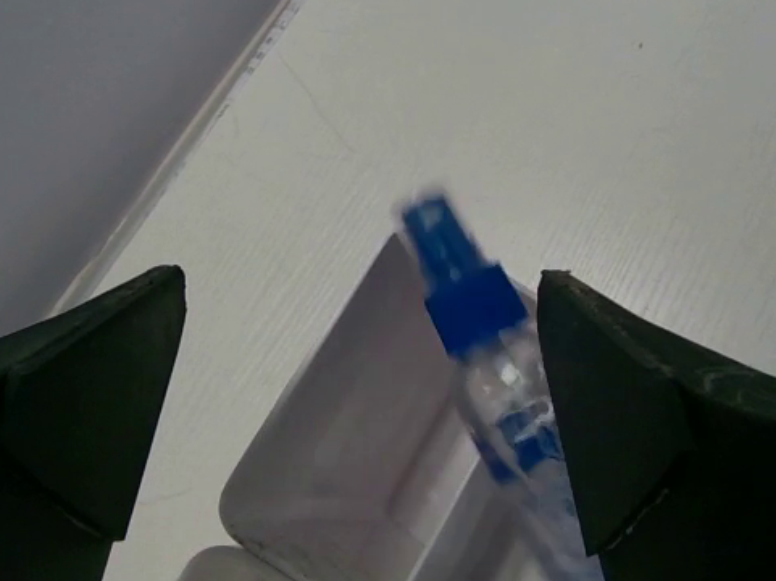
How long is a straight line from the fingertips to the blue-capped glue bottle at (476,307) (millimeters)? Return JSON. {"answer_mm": 33}
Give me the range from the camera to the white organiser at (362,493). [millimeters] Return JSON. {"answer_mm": 240}
